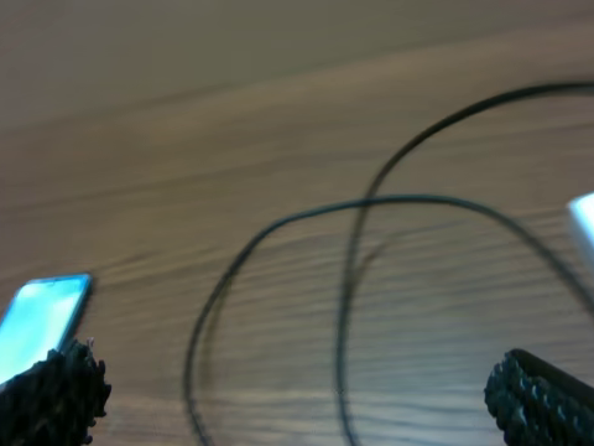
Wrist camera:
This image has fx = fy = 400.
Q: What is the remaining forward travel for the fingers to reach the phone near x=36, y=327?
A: Something like 18.5 cm.
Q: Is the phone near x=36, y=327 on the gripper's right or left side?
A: Left, judging by the image.
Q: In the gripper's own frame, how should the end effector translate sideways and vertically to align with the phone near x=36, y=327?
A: Move 22.1 cm to the left and 14.1 cm down.
